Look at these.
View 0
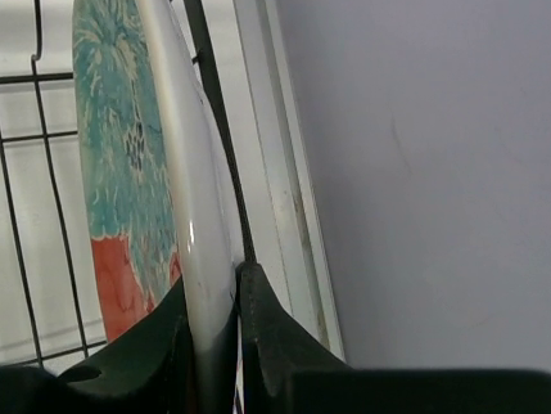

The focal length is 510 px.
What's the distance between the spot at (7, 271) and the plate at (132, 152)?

~168 mm

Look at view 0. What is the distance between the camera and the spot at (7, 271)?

~304 mm

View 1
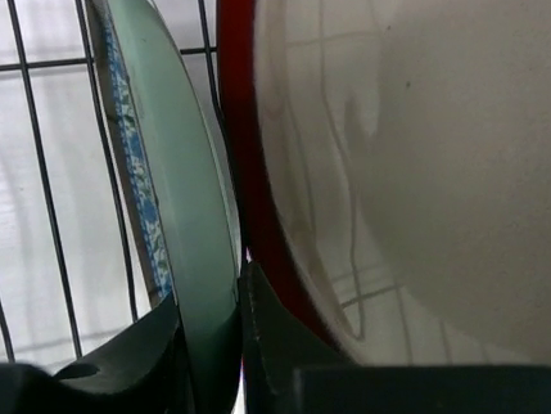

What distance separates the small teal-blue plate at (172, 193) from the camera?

~98 mm

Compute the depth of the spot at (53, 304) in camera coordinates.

~227 mm

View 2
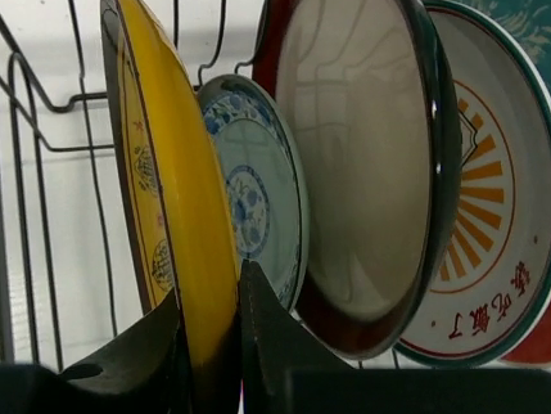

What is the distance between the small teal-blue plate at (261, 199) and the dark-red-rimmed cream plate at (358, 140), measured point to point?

~68 mm

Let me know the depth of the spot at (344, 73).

~239 mm

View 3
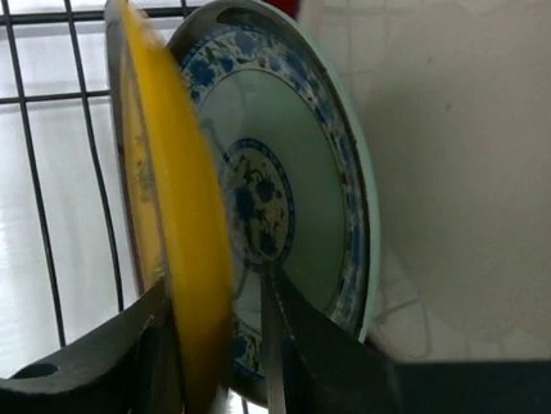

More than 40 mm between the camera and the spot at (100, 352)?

yes

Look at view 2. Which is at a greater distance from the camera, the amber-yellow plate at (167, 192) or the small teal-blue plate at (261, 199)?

the small teal-blue plate

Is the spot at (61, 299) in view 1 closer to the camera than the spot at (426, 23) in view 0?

yes

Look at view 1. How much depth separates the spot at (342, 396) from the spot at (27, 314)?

~190 mm

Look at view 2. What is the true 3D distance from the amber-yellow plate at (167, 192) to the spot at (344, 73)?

~162 mm

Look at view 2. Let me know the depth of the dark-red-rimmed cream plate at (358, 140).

~231 mm

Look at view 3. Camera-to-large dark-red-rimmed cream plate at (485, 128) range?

~134 mm

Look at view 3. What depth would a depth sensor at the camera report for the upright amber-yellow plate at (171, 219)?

~117 mm

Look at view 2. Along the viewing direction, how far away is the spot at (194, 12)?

~384 mm

